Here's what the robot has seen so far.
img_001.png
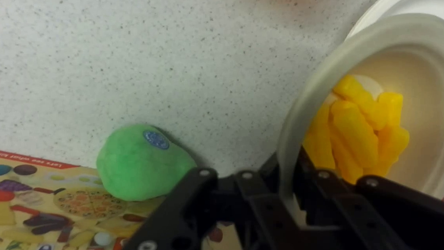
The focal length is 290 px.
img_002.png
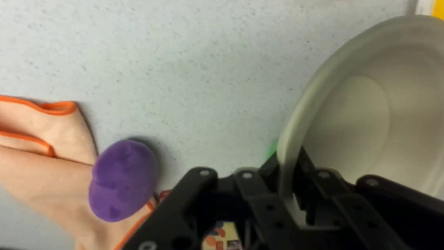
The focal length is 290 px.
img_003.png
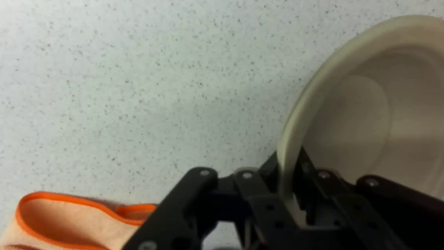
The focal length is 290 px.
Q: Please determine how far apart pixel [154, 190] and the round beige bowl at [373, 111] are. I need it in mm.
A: 179 mm
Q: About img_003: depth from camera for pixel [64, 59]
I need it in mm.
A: 209 mm
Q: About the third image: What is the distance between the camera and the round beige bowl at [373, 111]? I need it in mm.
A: 191 mm
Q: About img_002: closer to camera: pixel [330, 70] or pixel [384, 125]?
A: pixel [330, 70]
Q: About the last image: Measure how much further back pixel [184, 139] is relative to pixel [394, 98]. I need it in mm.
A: 40 mm
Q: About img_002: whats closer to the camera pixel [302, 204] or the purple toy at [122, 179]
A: pixel [302, 204]
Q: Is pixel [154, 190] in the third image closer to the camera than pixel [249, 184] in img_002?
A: no
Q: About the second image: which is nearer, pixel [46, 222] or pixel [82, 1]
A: pixel [82, 1]
